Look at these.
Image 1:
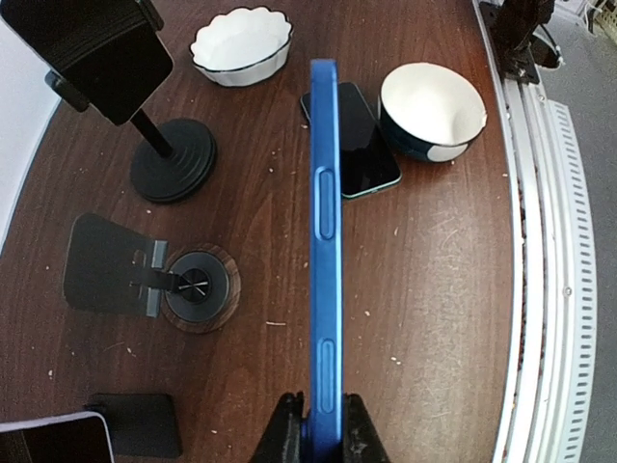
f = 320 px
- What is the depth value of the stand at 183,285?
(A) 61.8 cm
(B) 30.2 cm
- B
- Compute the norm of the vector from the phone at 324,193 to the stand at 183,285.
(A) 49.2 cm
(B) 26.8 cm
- B
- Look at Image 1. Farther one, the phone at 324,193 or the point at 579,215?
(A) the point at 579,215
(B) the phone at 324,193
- A
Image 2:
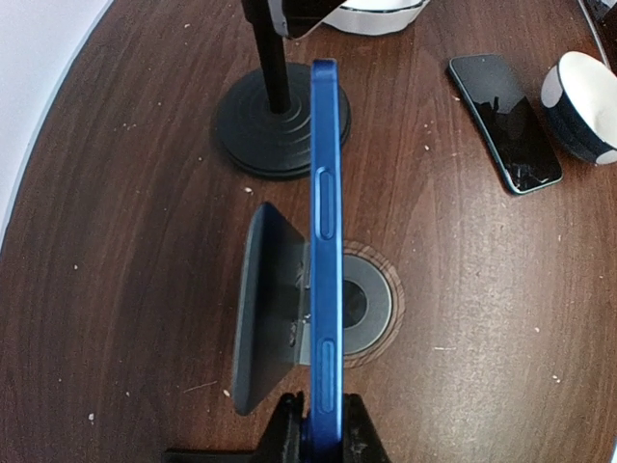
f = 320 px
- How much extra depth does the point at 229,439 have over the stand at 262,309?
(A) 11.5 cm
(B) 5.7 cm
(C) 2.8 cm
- A
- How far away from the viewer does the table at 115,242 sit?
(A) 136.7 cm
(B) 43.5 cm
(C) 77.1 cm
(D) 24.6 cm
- D
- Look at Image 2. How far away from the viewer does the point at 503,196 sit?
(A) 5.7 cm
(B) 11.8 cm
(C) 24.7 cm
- C
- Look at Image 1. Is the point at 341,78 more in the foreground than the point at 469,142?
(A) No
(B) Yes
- A
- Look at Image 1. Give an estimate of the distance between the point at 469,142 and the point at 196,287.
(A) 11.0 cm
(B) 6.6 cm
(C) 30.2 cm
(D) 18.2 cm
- C
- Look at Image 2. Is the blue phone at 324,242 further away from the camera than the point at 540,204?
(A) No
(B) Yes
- A
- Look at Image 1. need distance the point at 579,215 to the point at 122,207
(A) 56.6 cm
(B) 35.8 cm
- A
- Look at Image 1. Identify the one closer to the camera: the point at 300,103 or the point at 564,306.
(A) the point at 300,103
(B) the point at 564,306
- B
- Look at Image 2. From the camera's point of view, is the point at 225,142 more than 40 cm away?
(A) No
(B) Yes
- A
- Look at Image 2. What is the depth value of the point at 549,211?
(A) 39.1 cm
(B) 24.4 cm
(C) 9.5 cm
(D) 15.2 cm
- B
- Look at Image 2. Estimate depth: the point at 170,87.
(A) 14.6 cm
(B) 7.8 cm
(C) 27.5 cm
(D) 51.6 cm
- C
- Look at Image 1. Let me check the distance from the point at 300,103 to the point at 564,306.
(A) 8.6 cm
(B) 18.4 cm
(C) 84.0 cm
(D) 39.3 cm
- D
